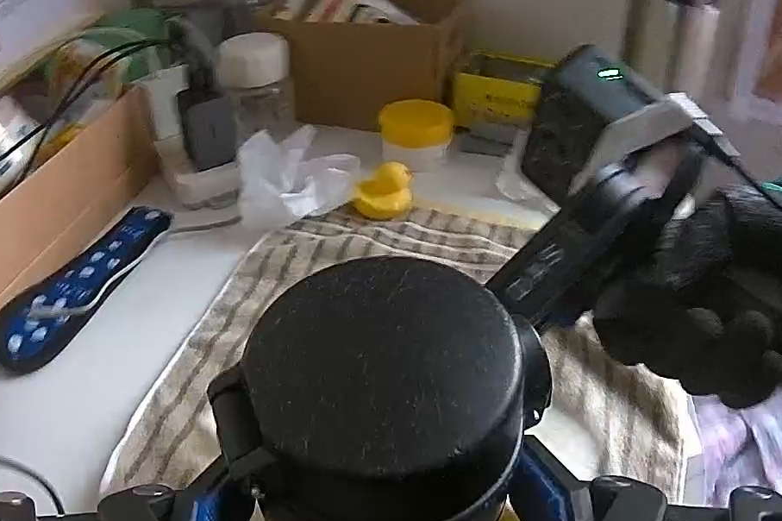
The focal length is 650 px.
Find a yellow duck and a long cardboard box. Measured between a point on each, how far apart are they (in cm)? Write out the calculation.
Yellow duck: pixel (384, 189), depth ≈ 50.9 cm
Long cardboard box: pixel (44, 234), depth ≈ 44.7 cm
Offset across the image ≈ 26.2 cm
Depth offset = 50.9 - 44.7 = 6.2 cm
Distance = √(offset across the image² + depth offset²) = √(26.2² + 6.2²) = 26.9 cm
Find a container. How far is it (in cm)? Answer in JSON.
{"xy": [379, 379], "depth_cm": 11.5}
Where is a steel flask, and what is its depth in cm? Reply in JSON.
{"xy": [672, 9], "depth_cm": 44.5}
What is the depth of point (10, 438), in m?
0.360
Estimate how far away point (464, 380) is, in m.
0.113
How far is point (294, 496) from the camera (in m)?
0.111
